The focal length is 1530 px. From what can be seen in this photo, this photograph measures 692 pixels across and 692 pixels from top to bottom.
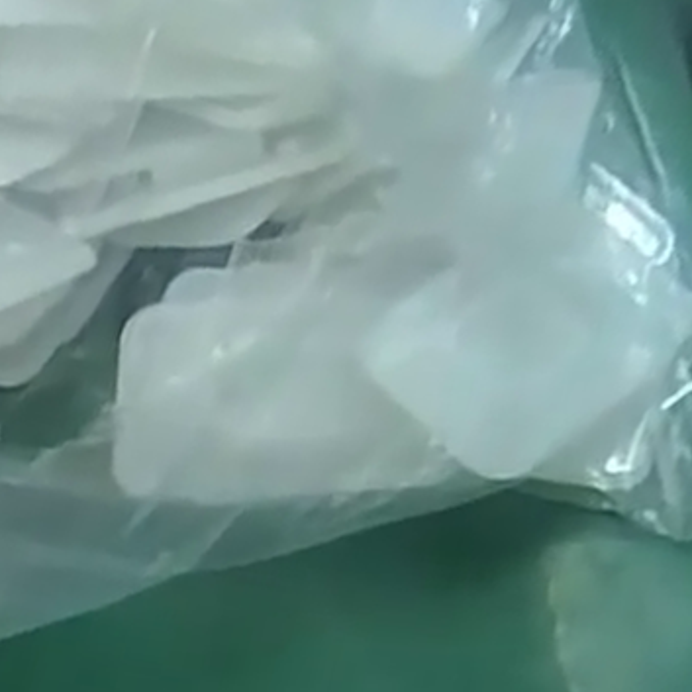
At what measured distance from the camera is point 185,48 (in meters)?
0.327

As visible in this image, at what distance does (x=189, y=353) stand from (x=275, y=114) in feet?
0.180

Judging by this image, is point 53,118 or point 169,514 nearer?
point 169,514

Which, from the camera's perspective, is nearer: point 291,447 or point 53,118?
point 291,447

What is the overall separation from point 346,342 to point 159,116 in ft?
0.220

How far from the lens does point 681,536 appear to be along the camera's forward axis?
11.57 inches

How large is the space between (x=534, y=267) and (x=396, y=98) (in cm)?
4.7

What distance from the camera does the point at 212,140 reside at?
32.6cm

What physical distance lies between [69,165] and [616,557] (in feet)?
0.462

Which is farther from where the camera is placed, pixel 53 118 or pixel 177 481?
pixel 53 118

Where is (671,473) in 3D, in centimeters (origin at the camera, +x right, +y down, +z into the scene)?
(6.4, 2.5, 30.0)

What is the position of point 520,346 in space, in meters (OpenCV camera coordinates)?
(0.034, 0.000, 0.293)

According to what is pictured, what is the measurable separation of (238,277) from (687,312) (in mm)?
93

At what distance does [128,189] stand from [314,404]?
0.222ft

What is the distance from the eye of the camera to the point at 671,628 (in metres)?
0.285

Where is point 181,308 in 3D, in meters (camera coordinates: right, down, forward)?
(-0.034, -0.008, 0.320)

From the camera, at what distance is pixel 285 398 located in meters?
0.301

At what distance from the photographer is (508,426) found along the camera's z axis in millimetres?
293

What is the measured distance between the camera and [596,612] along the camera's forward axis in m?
0.288

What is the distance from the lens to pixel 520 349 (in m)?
0.294

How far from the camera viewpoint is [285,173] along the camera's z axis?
0.323 metres
